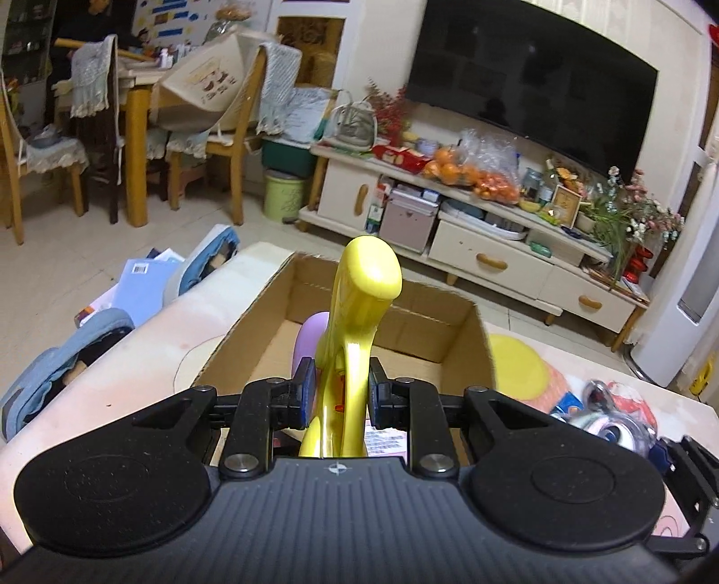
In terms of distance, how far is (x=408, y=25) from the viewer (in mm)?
1220

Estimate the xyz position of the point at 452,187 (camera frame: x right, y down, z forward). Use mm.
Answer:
(434, -496, 1302)

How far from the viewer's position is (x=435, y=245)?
1.421m

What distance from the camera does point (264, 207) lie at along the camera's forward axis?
1743 mm

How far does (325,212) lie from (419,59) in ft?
2.891

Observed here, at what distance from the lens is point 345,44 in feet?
4.492

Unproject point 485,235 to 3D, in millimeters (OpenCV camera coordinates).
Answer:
(580, -301, 1330)

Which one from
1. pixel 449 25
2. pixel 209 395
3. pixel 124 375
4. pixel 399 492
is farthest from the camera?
pixel 449 25

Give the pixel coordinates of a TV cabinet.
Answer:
(485, 252)

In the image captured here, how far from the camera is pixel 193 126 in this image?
4.345ft

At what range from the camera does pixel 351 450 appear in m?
0.120

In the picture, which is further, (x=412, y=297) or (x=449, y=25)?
(x=449, y=25)

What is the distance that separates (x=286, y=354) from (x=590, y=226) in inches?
65.58

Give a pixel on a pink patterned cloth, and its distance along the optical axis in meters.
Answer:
(521, 373), 0.417 meters

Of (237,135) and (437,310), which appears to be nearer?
(437,310)

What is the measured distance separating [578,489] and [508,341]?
0.472m

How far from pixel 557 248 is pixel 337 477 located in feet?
5.294

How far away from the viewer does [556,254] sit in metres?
1.338

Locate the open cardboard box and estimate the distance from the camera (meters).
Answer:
(468,333), 0.340 meters

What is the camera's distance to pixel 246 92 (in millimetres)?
1254
